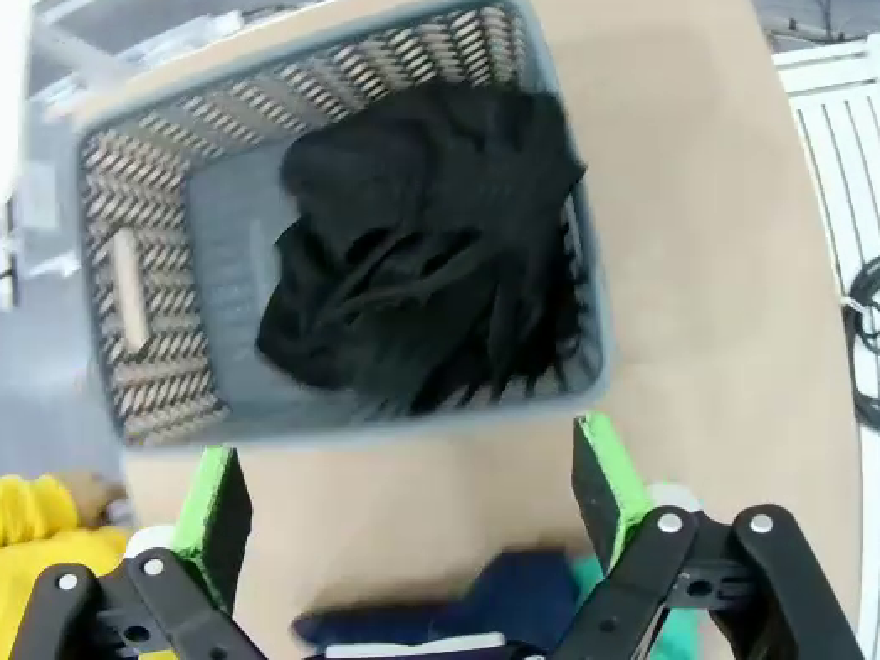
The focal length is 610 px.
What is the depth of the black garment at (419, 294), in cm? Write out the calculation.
True span ≈ 17.3 cm
Edge pixels: (413, 412), (430, 82)
Span in pixels = √((430 - 413)² + (412 - 82)²) = 330 px
Depth = focal length · true span / span in pixels = 610 · 17.3 / 330 = 32.0 cm
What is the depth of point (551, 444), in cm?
40.0
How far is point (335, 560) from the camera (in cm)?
43.2
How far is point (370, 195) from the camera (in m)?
0.293
